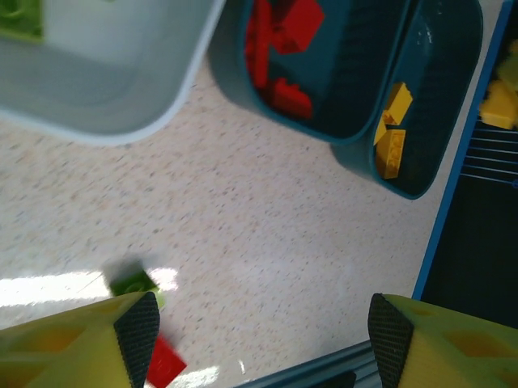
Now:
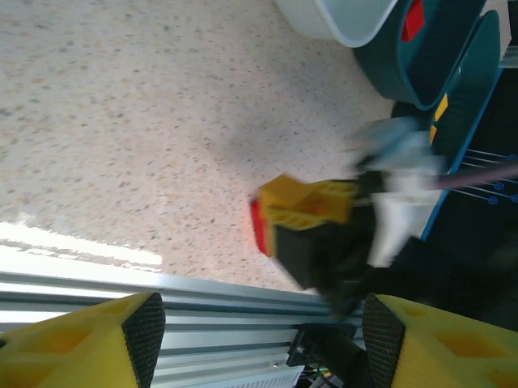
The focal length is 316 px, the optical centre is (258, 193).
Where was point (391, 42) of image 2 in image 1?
[240, 85]
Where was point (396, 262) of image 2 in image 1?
moved
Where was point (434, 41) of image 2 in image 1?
[360, 27]
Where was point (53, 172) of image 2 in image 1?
out of view
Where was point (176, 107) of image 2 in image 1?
out of view
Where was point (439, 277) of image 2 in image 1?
out of view
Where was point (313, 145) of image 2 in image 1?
[196, 231]
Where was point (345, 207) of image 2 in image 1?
out of view
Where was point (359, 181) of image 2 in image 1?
out of view
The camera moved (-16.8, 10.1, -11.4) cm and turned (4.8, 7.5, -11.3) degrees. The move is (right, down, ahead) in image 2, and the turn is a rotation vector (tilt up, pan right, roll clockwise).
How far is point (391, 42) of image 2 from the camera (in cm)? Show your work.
In image 1: (240, 85)
Lens distortion: small
Corrected for the turn = (240, 85) rotated by (-4.8, -7.5, 11.3) degrees = (218, 107)
Shift in x = 218 - 391 = -173 px
Pixels from centre = 218 - 258 = -40 px
Depth = (focal length * move right - pixels from centre * move ahead) / shift = (316 * (-16.8) - (-40) * (-11.4)) / (-173) = (-5308.8 - 456) / (-173) = -5764.8 / (-173) = 33.3 cm
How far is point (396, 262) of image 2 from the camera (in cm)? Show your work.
In image 1: it moved, so can't triangulate
Estimated depth: about 19.4 cm
